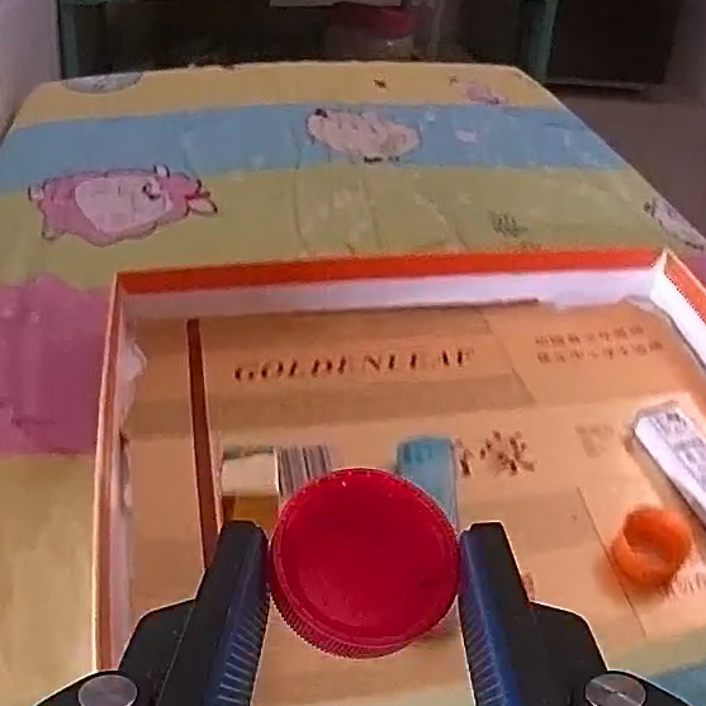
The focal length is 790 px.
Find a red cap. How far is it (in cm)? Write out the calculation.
Pixel: (365, 562)
Endpoints: (364, 469), (364, 657)
Span in pixels = 657 − 469 = 188 px
Actual span ≈ 3.0 cm
Distance = focal length × actual span ÷ span in pixels = 790 × 3.0 ÷ 188 = 12.6 cm
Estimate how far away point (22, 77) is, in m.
0.742
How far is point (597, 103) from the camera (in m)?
2.301
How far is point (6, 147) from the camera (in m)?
0.559
